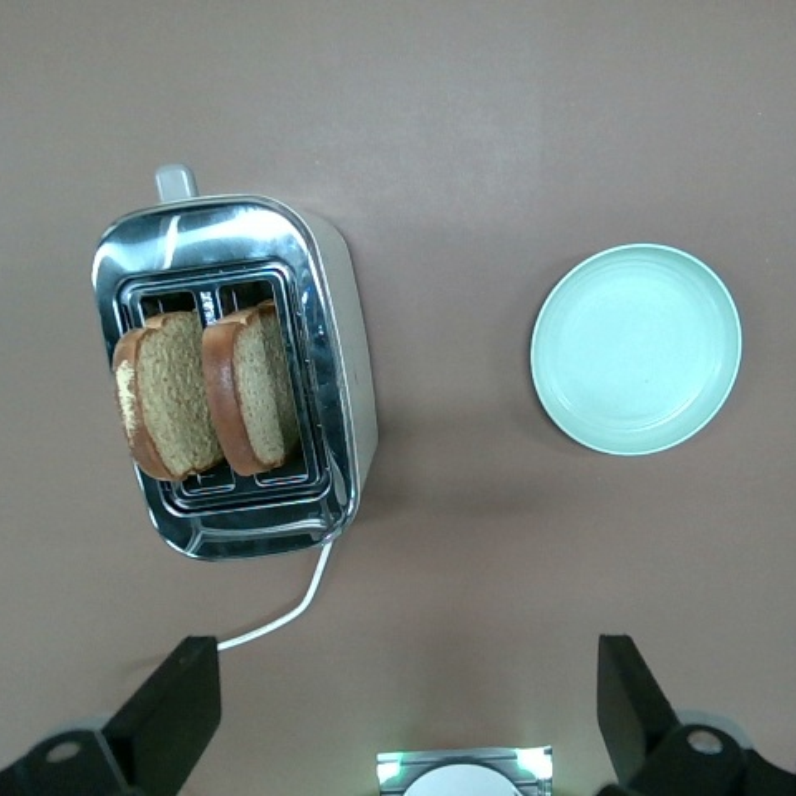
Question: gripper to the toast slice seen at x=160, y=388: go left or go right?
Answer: left

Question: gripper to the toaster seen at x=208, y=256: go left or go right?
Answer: left

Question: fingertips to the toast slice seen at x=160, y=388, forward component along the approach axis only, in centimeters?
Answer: 24.5 centimeters

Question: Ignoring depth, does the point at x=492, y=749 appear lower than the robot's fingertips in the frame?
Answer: yes

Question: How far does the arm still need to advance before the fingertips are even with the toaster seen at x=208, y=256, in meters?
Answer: 0.259 meters

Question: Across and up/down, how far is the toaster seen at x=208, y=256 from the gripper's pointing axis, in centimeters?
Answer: left 14.6 centimeters and up 13.6 centimeters

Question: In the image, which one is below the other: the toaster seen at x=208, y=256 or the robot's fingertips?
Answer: the robot's fingertips

